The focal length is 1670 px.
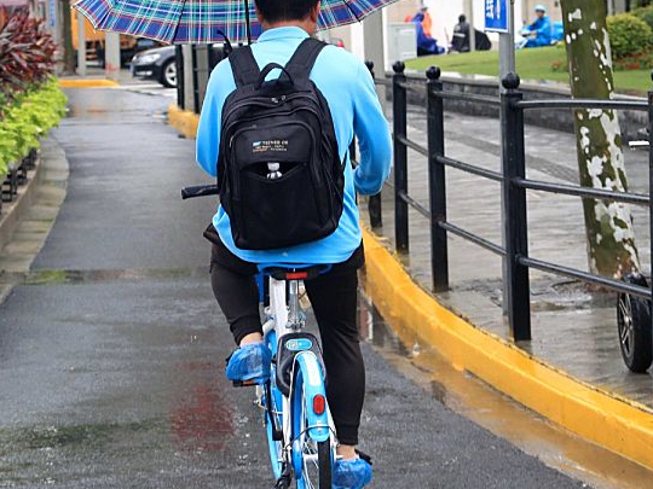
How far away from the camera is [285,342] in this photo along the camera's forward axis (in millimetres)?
5205

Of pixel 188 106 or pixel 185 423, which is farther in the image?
pixel 188 106

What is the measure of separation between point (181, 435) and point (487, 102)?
9.08 feet

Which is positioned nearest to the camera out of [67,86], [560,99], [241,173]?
[241,173]

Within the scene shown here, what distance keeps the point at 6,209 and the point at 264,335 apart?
9375mm

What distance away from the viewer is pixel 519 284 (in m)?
8.29

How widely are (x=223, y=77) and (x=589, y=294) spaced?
4832 millimetres

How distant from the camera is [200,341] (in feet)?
30.4

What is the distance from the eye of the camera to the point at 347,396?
5409 mm

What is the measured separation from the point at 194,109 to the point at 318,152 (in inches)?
912

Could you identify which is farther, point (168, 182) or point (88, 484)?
point (168, 182)

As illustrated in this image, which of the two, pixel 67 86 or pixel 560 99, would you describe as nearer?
pixel 560 99

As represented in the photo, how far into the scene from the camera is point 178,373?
8338 mm

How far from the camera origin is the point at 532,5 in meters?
53.1

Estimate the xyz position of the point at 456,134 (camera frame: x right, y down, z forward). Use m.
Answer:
(1.10, -0.93, 14.11)

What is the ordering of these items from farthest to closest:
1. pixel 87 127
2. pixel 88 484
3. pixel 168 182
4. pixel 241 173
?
pixel 87 127 → pixel 168 182 → pixel 88 484 → pixel 241 173

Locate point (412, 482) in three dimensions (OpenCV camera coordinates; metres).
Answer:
(0.32, 0.88, 6.15)

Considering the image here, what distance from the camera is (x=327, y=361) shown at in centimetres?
547

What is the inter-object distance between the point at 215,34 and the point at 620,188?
3.26 metres

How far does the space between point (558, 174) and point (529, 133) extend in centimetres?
572

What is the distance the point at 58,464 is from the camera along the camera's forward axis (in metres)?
6.47

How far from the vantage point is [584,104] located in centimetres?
712

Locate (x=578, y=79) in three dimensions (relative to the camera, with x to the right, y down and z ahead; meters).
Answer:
(1.45, -0.95, 9.64)
